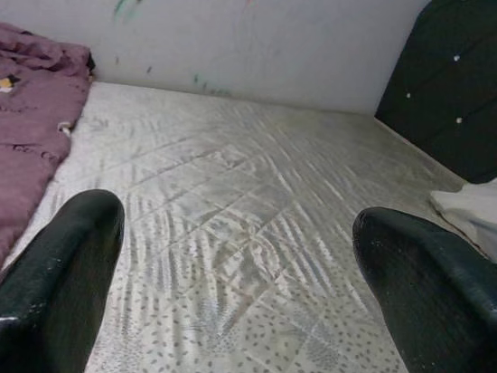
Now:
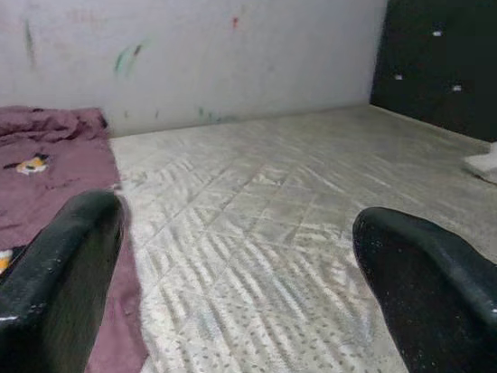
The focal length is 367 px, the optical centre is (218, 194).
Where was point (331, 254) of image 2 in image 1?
[237, 244]
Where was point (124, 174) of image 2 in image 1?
[86, 117]
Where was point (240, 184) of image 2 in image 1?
[192, 155]
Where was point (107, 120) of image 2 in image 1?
[96, 62]
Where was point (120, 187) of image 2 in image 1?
[74, 127]
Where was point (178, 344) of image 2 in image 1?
hidden
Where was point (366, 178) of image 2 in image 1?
[322, 184]
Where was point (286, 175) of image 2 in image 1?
[244, 159]
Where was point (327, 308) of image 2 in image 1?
[198, 292]
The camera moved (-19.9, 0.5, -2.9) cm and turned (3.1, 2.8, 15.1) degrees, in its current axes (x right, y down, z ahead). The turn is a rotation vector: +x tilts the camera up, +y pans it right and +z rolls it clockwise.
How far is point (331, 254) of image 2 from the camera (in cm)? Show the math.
In image 1: (237, 244)
Lens distortion: small
Without the rotation = (237, 244) rotated by (-3.1, -2.8, -15.1) degrees = (234, 260)
Disparity in x = 234 - 331 = -97 px
Pixels from centre = 234 - 218 = 16 px
Depth = (focal length * move right - pixels from centre * move ahead) / disparity = (367 * (-19.9) - 16 * (-2.9)) / (-97) = (-7303.3 - (-46.4)) / (-97) = -7256.9 / (-97) = 74.8 cm
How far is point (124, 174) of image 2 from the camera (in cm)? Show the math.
In image 1: (86, 117)
Lens distortion: small
Without the rotation = (86, 117) rotated by (-3.1, -2.8, -15.1) degrees = (53, 176)
Disparity in x = 53 - 124 = -71 px
Pixels from centre = 53 - 218 = -165 px
Depth = (focal length * move right - pixels from centre * move ahead) / disparity = (367 * (-19.9) - (-165) * (-2.9)) / (-71) = (-7303.3 - 478.5) / (-71) = -7781.8 / (-71) = 109.6 cm
